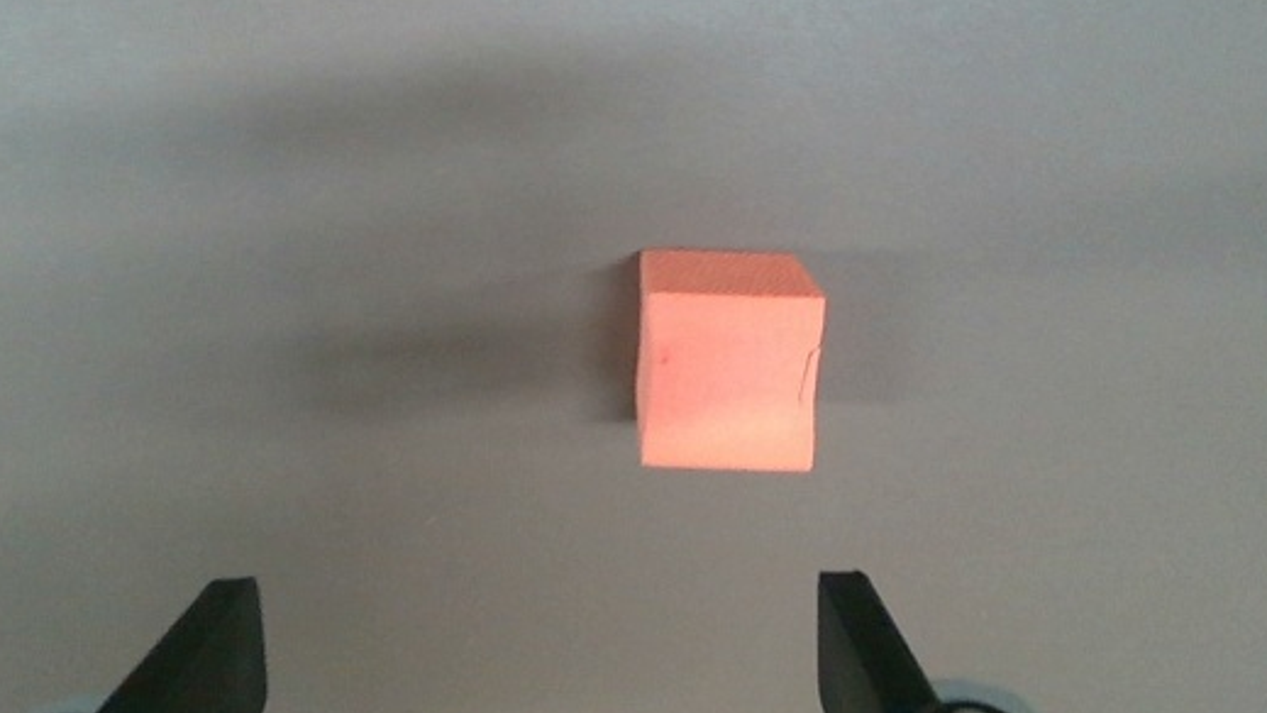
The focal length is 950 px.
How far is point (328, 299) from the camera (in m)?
0.382
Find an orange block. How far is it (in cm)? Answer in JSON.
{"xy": [728, 360], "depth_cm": 32.3}
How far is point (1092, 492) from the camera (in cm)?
39.7
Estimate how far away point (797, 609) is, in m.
0.415
